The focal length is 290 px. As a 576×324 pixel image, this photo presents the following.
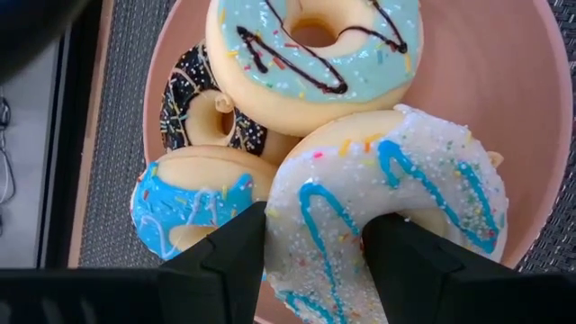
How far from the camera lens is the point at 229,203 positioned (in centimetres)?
10.6

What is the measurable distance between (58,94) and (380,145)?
26.3 cm

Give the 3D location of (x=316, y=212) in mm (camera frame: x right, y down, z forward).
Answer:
(7, 13, 79)

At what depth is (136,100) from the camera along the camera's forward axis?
0.694 ft

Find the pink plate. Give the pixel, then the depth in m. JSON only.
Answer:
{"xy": [531, 107], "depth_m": 0.097}

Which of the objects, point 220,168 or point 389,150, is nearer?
point 389,150

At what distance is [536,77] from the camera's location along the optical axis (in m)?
0.094

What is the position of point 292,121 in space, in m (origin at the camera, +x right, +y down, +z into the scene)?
(0.001, -0.014, 0.093)

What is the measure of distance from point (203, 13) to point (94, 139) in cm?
15.8

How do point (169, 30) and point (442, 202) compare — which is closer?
point (442, 202)

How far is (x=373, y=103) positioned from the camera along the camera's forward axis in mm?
91

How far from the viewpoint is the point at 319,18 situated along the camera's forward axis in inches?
3.98

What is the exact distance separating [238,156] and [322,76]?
44 millimetres

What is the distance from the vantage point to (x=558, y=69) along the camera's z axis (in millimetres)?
89

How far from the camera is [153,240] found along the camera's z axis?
0.407 ft

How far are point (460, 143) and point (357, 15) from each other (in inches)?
2.04

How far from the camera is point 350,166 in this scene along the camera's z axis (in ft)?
0.249

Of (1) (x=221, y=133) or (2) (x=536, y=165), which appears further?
(1) (x=221, y=133)
